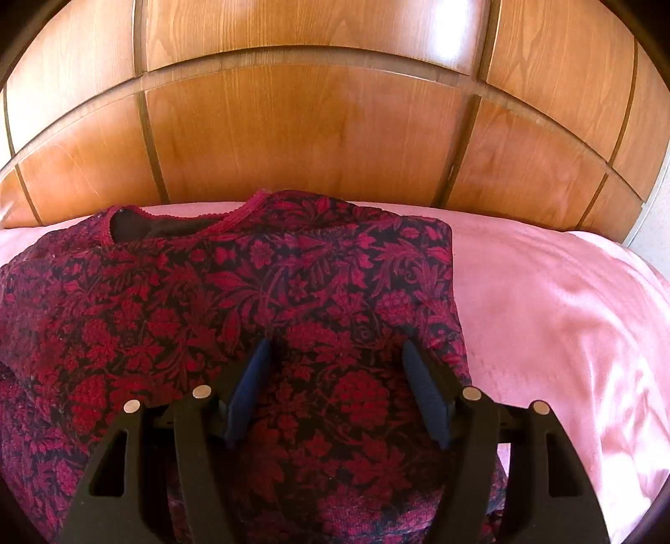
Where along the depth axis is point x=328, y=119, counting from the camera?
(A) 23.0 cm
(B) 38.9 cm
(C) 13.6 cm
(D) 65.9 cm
A
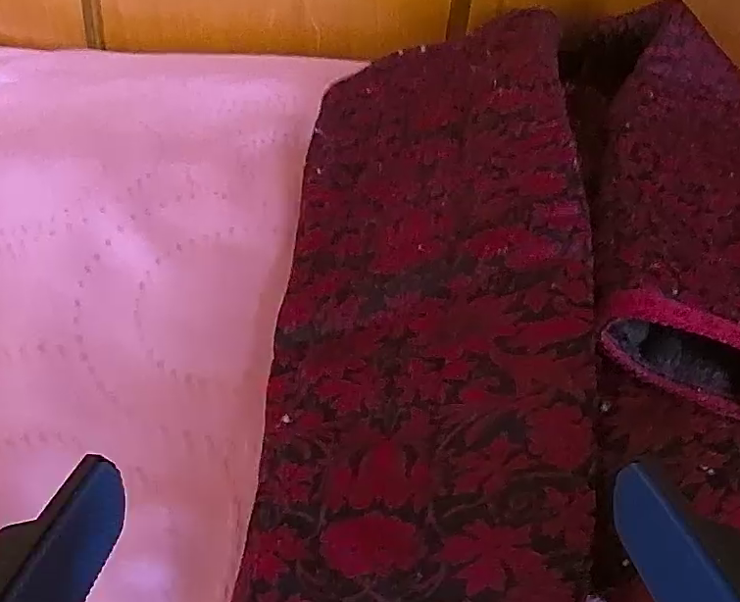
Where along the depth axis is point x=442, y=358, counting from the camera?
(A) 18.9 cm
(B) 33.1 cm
A
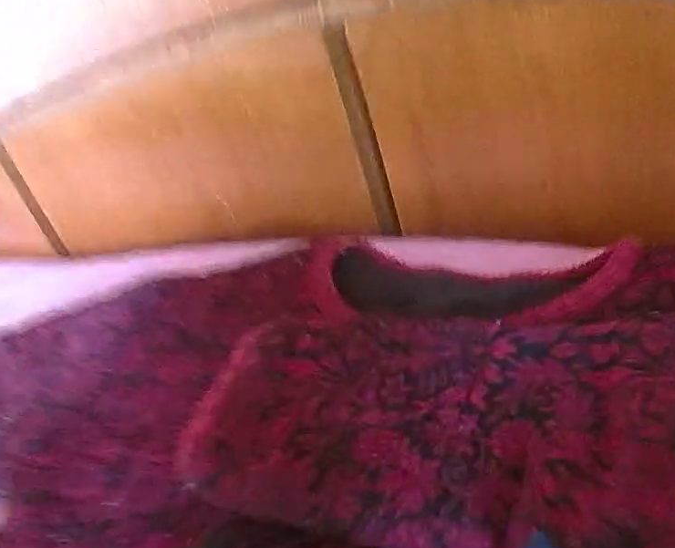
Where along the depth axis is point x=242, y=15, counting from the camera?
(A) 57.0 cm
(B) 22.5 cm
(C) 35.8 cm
C
